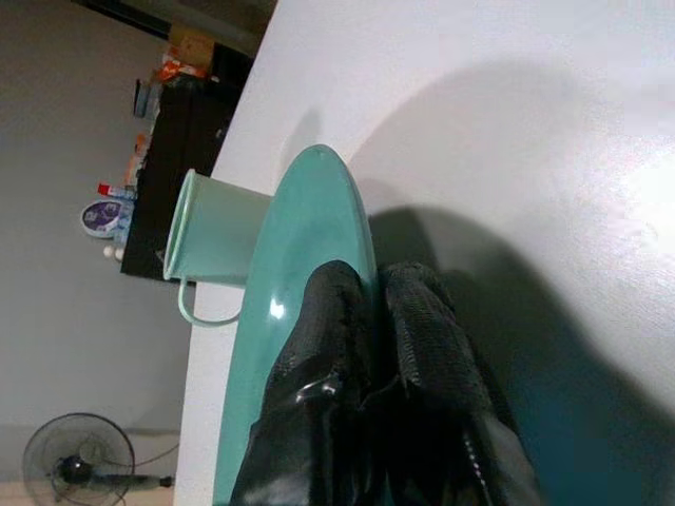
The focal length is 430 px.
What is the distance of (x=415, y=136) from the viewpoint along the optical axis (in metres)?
0.195

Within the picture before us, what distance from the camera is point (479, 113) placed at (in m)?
0.154

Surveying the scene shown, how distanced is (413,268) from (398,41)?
174 mm

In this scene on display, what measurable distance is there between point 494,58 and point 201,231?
207mm

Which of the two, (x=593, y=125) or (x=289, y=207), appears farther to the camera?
(x=289, y=207)

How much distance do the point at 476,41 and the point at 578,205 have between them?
0.287 ft

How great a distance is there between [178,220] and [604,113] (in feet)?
0.889

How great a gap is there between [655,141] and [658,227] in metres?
0.019

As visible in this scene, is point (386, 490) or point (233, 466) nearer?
point (386, 490)

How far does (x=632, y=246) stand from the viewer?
95 millimetres

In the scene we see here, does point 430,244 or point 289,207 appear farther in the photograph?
point 289,207

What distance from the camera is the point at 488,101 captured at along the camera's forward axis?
0.150 metres

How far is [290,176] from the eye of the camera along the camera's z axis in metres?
0.211

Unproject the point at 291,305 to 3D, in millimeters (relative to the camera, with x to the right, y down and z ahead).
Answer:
(-26, 32, 241)

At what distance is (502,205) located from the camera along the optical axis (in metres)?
0.135

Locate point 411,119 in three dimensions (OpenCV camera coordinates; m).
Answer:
(0.034, -0.059, 0.199)

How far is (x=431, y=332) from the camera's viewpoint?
0.068m

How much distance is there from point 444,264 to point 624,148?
2.79 inches

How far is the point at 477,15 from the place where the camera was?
6.54 inches

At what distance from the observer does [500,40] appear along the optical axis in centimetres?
15.0

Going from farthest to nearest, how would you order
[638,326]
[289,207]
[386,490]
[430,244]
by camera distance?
[289,207] > [430,244] > [638,326] > [386,490]

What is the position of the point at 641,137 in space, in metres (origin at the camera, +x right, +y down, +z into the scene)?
(0.069, -0.025, 0.097)

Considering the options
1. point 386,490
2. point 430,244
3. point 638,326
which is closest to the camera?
point 386,490
